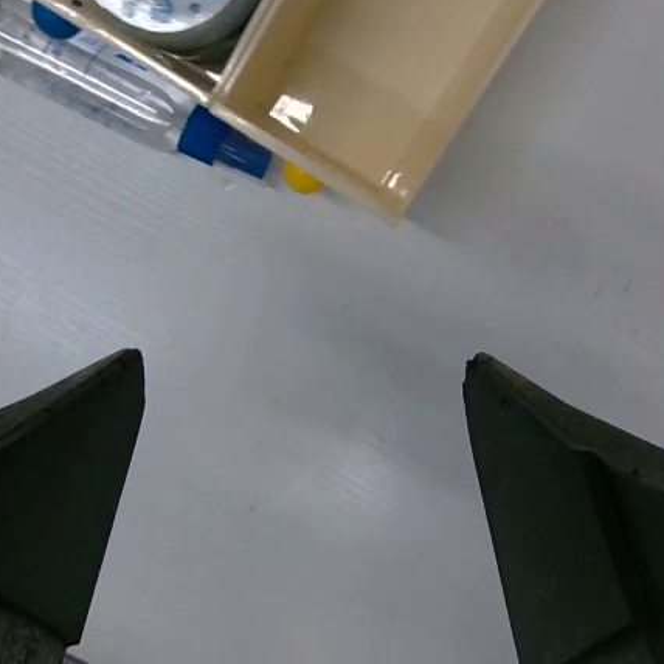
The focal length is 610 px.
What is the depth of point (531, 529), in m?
0.100
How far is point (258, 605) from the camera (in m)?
0.331
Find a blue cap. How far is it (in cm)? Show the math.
Position in the image: (210, 140)
Opposite edges: (184, 126), (269, 168)
Span in pixels = √((269 − 184)² + (168 − 126)²) = 95 px
Physical span ≈ 3.8 cm
Distance from the camera = focal length × physical span / span in pixels = 610 × 3.8 / 95 = 24.4 cm
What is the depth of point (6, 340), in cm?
29.8
